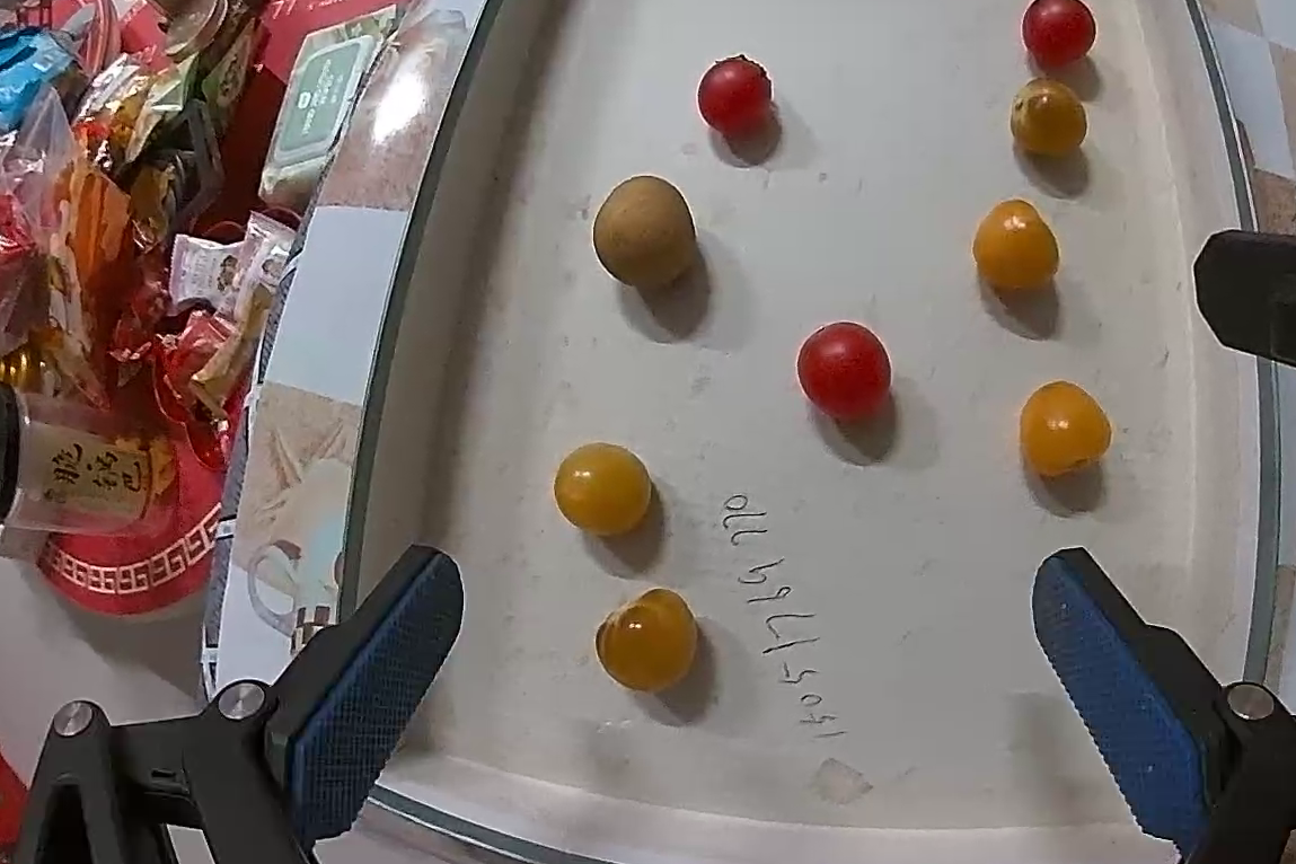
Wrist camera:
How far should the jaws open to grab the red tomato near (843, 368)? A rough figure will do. Roughly 0.02 m.
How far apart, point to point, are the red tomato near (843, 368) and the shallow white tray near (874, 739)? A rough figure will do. The distance is about 0.09 m.
